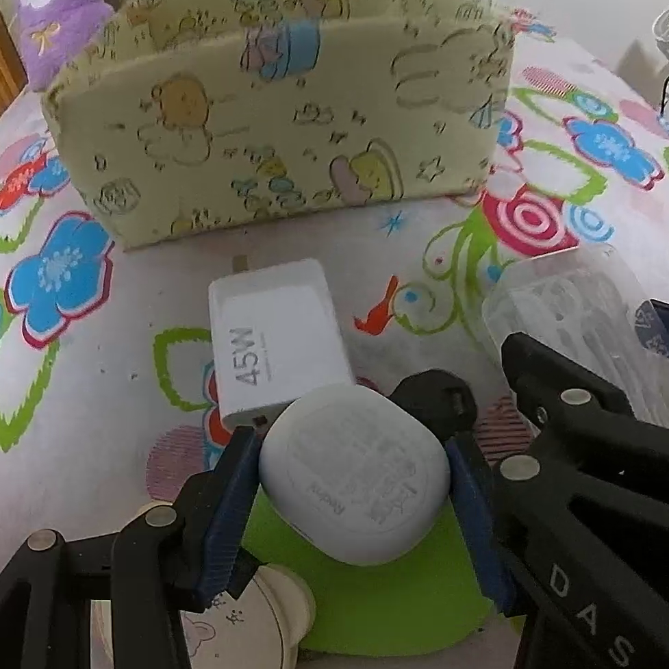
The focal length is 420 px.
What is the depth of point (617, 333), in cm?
13.2
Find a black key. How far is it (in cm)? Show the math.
Pixel: (433, 392)
Edges: (410, 376), (472, 429)
Span in the image = sqrt((472 - 410)^2 + (429 - 376)^2) = 82 px
True span: about 3.1 cm
Depth = focal length * true span / span in the image = 420 * 3.1 / 82 = 15.9 cm
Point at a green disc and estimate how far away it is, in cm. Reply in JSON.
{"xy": [400, 602], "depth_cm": 11.4}
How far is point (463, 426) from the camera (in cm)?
14.6
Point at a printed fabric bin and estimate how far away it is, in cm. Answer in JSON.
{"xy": [276, 122], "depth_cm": 15.0}
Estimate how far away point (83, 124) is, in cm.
12.5
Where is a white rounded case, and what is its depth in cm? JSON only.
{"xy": [354, 481], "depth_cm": 10.3}
